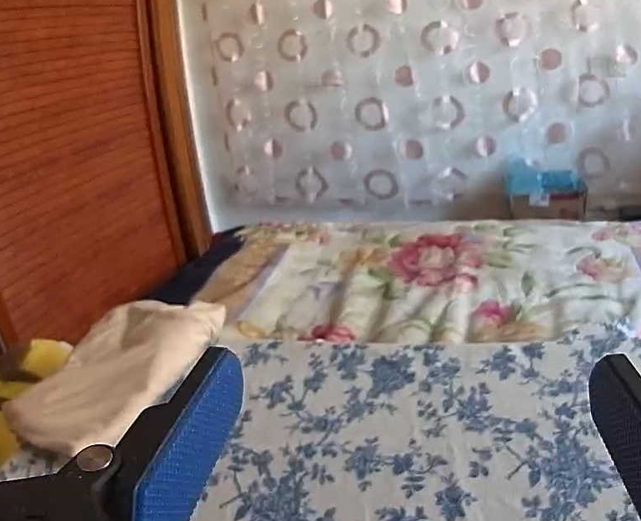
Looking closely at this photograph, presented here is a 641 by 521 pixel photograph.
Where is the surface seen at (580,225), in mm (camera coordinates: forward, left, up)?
(1378, -765, 96)

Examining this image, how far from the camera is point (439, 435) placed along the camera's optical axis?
1.336ft

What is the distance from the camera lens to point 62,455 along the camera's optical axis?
445mm

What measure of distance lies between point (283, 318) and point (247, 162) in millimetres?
1410

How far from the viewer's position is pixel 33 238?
100.6cm

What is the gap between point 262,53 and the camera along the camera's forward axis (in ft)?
7.156

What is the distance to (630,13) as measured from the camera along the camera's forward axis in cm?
158.9

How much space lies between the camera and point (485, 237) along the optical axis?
139.7 cm

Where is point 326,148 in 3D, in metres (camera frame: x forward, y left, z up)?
(2.271, -0.020, 0.498)

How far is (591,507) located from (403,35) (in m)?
2.008

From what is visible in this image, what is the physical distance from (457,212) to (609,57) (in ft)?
3.114

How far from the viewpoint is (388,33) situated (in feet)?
6.494

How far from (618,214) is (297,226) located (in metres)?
1.272

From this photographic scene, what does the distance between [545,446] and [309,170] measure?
6.793 feet

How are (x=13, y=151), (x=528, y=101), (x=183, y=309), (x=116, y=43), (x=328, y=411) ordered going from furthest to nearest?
(x=528, y=101) → (x=116, y=43) → (x=13, y=151) → (x=183, y=309) → (x=328, y=411)

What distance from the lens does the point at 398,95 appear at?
2.075 meters

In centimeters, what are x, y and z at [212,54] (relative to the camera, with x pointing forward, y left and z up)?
(225.8, 53.7, 94.9)

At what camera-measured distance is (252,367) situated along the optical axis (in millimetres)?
548

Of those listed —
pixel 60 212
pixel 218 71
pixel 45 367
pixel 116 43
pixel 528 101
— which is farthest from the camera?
pixel 218 71

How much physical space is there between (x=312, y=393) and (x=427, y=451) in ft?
0.456

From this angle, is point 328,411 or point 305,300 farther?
point 305,300

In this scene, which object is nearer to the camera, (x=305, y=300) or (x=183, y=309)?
(x=183, y=309)
